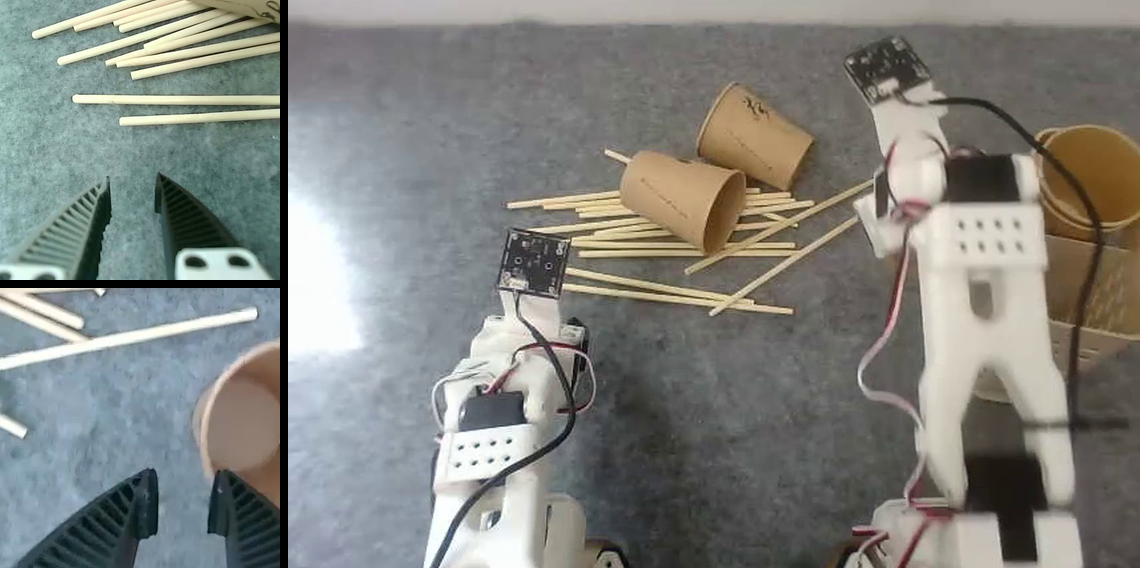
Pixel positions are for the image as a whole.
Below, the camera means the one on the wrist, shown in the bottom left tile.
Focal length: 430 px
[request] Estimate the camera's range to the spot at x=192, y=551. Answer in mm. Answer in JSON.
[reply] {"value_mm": 246}
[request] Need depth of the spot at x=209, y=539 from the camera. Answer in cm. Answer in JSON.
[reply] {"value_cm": 24.5}
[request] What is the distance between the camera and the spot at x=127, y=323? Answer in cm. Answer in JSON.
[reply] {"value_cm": 23.3}
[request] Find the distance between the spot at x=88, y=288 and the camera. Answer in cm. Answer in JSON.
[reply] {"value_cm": 22.7}
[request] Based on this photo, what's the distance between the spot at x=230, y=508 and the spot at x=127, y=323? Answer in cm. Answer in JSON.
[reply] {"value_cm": 14.6}
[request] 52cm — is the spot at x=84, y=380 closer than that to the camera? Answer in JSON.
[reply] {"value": true}
